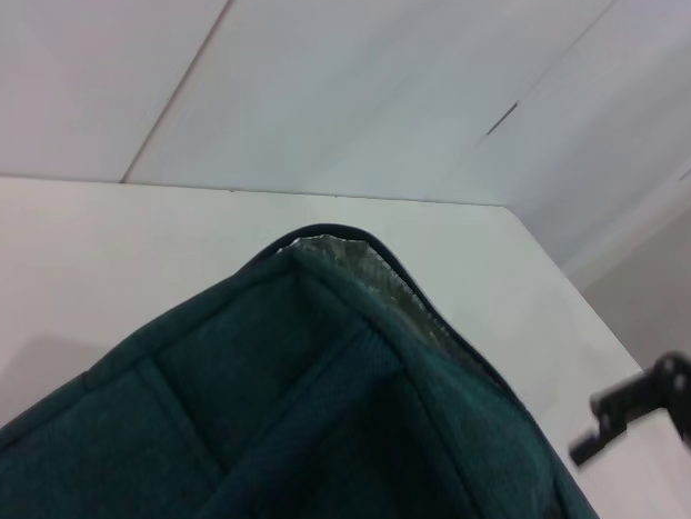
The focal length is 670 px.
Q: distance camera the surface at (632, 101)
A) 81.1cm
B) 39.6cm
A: A
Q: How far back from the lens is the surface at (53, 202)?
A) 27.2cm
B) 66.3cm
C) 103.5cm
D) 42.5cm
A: D
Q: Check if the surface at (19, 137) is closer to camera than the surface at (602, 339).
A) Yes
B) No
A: A
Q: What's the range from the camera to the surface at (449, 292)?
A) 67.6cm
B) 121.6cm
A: A
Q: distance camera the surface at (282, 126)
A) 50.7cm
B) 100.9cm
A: A
